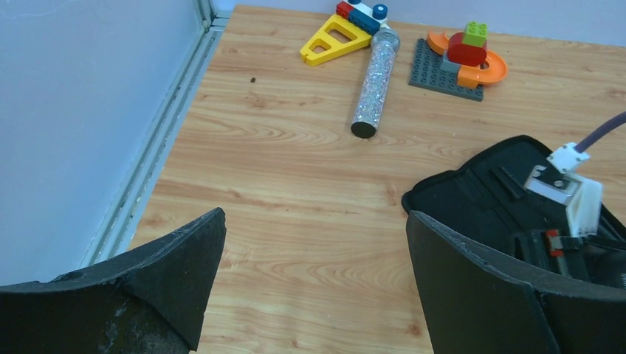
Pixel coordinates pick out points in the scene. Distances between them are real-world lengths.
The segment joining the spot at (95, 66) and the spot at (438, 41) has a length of 22 in.
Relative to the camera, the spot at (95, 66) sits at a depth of 16 in.
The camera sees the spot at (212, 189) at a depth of 17 in.
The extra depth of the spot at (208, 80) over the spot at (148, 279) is 18 in.
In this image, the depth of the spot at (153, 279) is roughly 3 in.
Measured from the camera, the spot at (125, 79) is 18 in away.
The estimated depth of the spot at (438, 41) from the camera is 23 in.
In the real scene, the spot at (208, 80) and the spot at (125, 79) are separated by 5 in, point to point.
